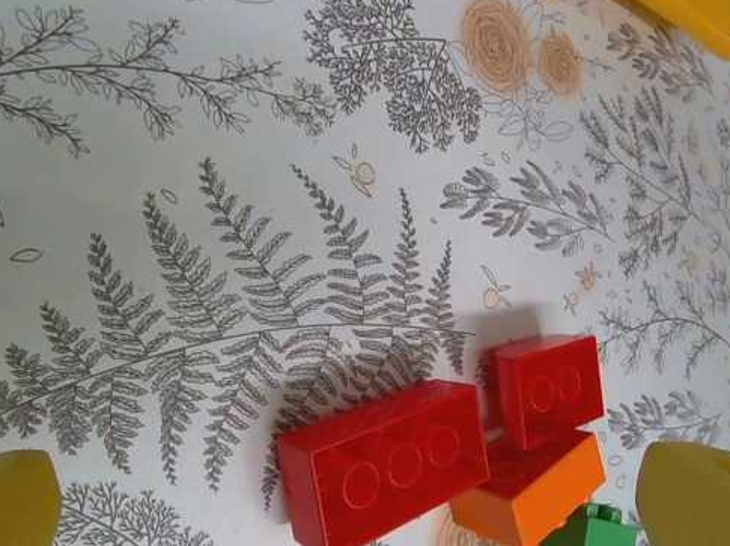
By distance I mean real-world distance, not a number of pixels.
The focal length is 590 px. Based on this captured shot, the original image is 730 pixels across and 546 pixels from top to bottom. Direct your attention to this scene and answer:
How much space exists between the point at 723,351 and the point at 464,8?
0.248 meters

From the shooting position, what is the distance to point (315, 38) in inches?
7.42

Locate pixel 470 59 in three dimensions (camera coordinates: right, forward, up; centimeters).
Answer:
(4.1, 23.1, 8.4)

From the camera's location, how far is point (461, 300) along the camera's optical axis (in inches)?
8.75

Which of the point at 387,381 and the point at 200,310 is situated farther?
the point at 387,381

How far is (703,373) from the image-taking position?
1.075 ft

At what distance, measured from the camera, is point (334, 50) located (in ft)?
0.634

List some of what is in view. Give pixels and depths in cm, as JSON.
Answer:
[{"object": "long red lego", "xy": [387, 465], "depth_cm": 17.1}]

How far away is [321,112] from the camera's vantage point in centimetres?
18.9

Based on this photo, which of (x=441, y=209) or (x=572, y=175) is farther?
(x=572, y=175)

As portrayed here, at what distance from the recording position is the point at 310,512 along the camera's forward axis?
0.520ft

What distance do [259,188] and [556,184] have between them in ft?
0.471

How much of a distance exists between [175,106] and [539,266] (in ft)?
0.527

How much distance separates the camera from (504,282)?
0.237 meters

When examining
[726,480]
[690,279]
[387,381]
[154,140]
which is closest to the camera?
[726,480]

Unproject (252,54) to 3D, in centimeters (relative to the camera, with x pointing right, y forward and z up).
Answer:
(-3.4, 17.5, 6.6)

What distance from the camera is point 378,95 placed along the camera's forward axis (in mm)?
203

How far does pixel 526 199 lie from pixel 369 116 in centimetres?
8.4
